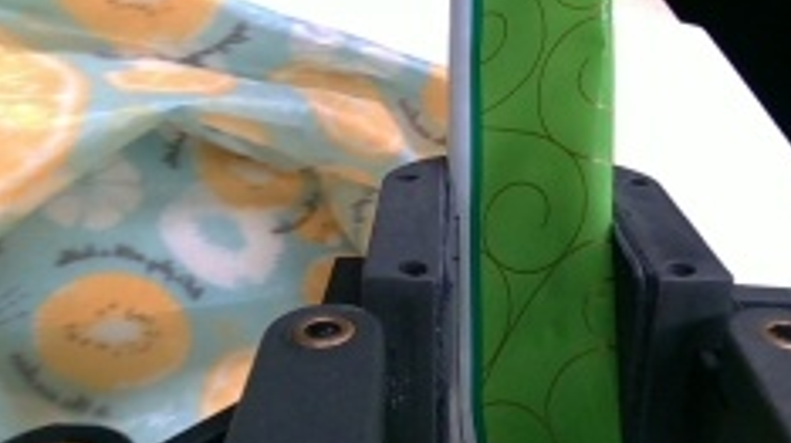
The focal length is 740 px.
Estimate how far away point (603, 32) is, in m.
0.094
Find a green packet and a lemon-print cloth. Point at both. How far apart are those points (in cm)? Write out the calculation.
Green packet: at (539, 417), depth: about 9.2 cm
Lemon-print cloth: at (76, 153), depth: about 17.8 cm
Gap across the image: about 11.2 cm
Depth gap = 17.8 - 9.2 = 8.6 cm
Distance = sqrt(gap across the image^2 + depth gap^2) = sqrt(11.2^2 + 8.6^2) = 14.1 cm
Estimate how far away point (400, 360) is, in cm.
8.4
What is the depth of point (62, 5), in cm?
19.1
